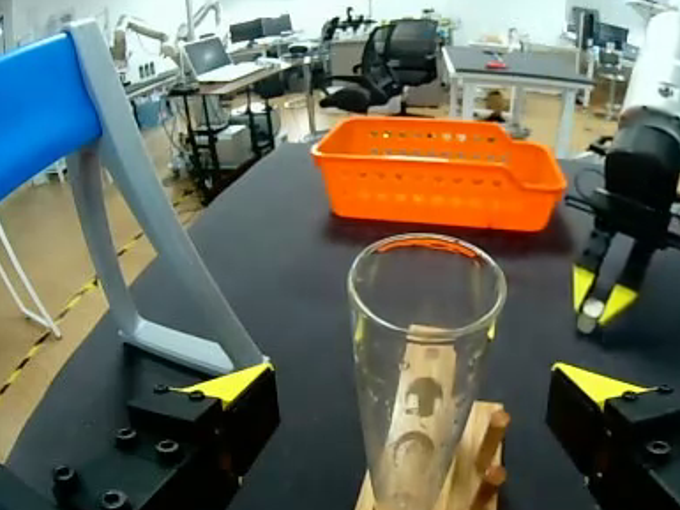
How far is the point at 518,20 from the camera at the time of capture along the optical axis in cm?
380.9

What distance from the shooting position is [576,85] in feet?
4.35

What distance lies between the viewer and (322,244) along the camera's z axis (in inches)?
16.68

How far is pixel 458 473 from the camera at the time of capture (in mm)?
188

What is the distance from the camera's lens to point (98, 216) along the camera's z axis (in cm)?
24.0

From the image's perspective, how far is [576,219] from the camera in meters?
0.41

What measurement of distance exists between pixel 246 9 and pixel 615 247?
6.26m

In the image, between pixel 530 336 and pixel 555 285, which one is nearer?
pixel 530 336

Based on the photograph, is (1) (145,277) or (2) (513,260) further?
(1) (145,277)

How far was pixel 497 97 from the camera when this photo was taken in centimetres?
315.5

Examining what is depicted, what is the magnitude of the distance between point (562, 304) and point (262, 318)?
0.915ft

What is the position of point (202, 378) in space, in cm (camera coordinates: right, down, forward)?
(-11.8, 10.2, 28.7)

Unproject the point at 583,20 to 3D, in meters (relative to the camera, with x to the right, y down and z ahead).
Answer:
(2.903, -2.953, 3.245)

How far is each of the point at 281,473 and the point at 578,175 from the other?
1.892 ft

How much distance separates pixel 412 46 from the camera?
276.4 centimetres

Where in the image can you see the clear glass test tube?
(424, 337)

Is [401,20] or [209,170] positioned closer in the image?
[209,170]

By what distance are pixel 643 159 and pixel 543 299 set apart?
160 mm
